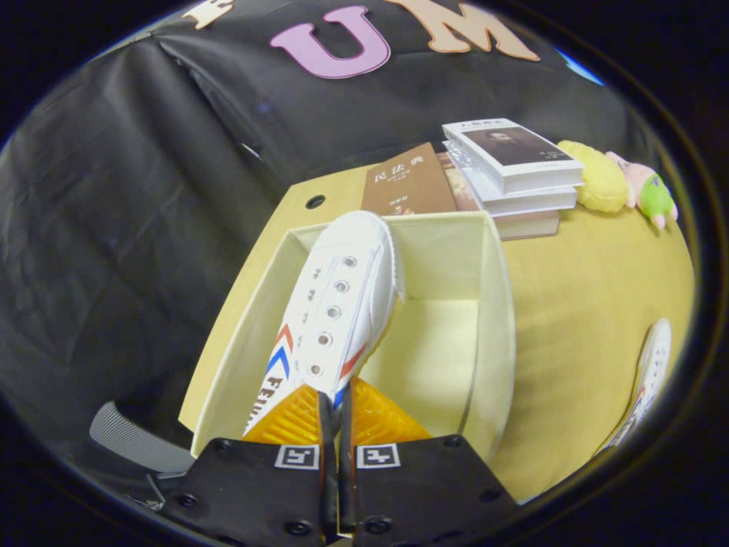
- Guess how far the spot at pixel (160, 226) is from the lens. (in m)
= 0.50
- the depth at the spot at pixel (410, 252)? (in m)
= 0.23
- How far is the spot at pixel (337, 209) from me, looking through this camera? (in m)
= 0.55
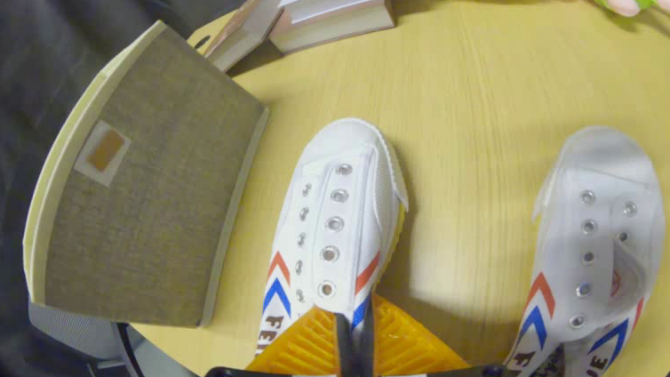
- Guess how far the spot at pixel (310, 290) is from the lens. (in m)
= 0.14
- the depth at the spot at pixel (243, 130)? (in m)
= 0.30
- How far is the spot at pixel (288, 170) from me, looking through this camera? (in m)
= 0.28
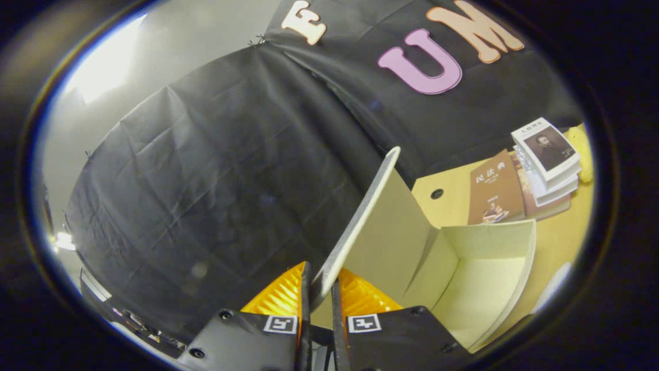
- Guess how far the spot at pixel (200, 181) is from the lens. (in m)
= 0.61
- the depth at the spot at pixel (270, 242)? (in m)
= 0.67
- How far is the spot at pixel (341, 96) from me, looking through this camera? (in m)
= 0.90
